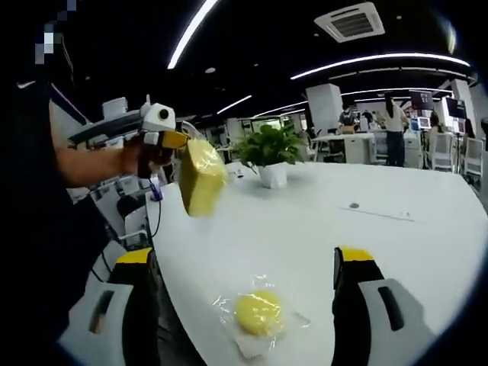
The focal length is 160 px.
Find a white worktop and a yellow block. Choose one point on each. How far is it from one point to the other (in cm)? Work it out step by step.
White worktop: at (320, 221), depth ≈ 45.1 cm
Yellow block: at (200, 177), depth ≈ 17.5 cm
Gap in the image plane ≈ 31.4 cm
Depth gap = 45.1 − 17.5 = 27.6 cm
Total distance = √(gap in the image plane² + depth gap²) = √(31.4² + 27.6²) = 41.8 cm
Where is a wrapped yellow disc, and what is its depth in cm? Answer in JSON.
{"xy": [258, 313], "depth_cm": 18.4}
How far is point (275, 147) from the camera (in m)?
0.75
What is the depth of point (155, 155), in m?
0.27
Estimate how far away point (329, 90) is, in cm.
432.2
